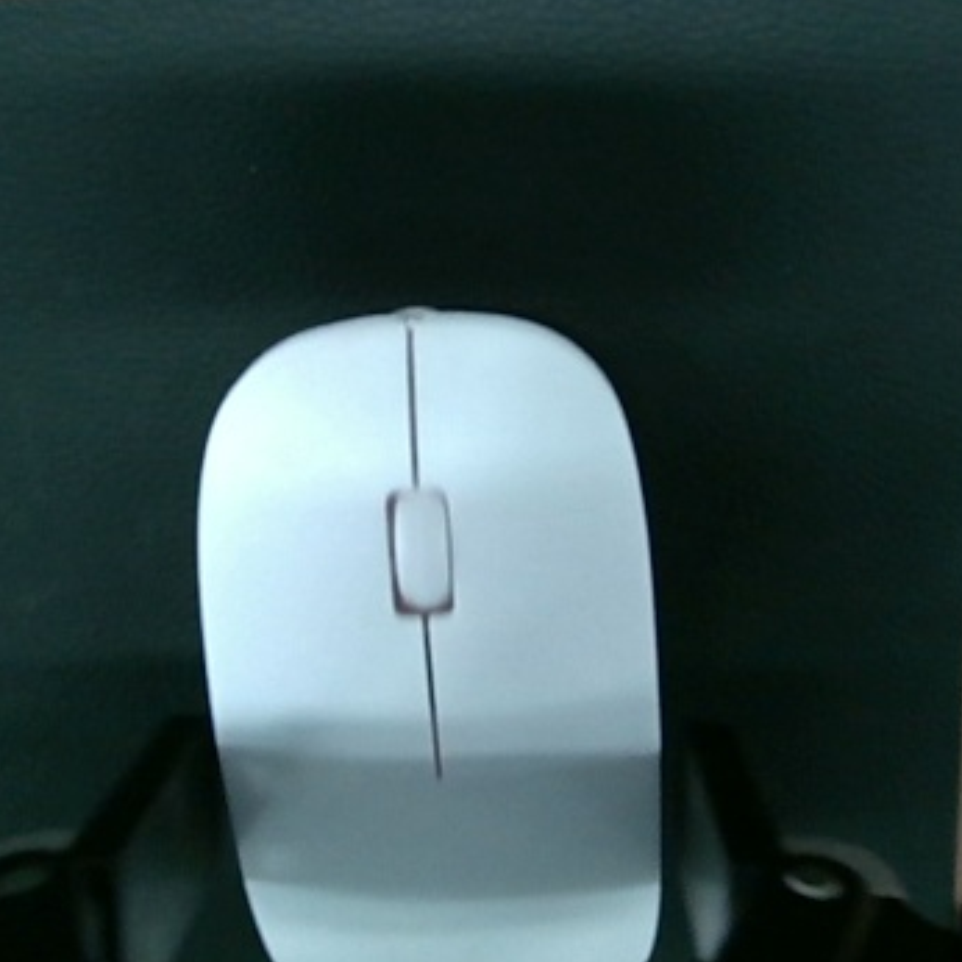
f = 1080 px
Pointing the TCP at the mouse located at 426,601 means moving it in the image up.
